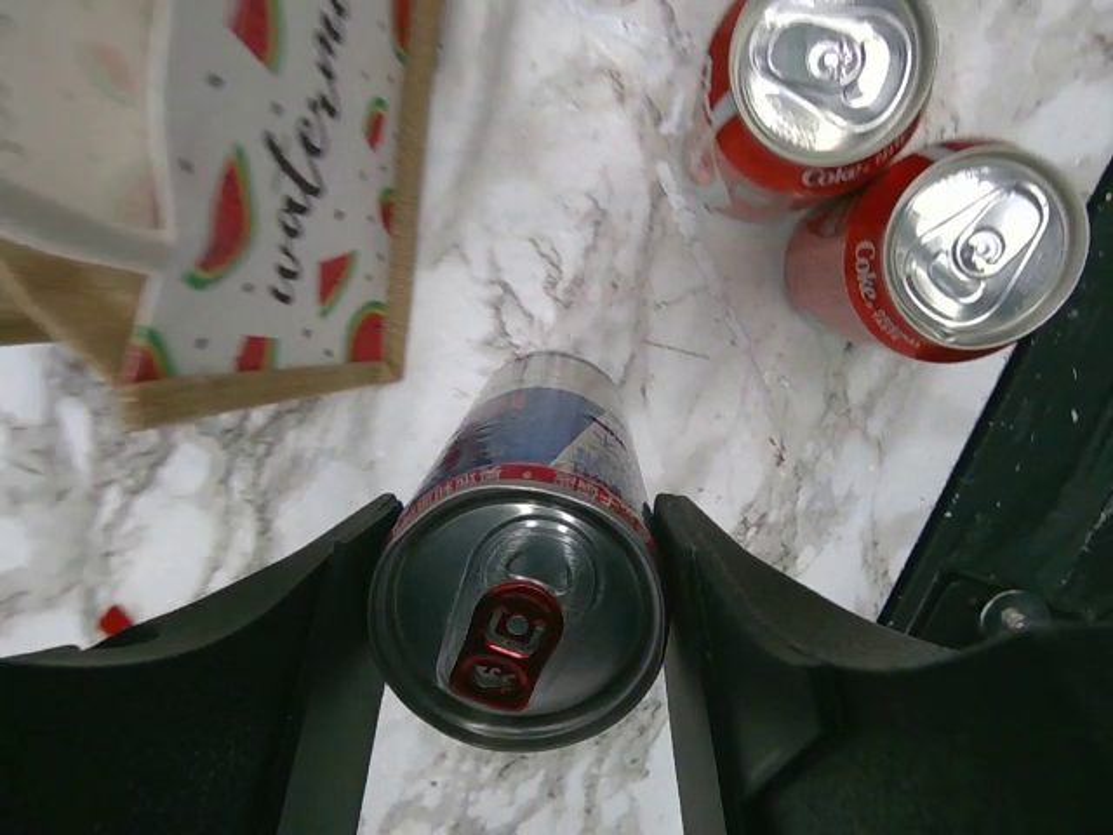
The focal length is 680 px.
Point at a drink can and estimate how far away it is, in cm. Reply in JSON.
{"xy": [519, 627], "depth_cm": 11.4}
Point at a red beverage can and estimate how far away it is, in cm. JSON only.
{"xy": [957, 253], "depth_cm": 18.6}
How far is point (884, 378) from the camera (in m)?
0.305
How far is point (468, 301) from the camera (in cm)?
31.9
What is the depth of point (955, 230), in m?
0.186
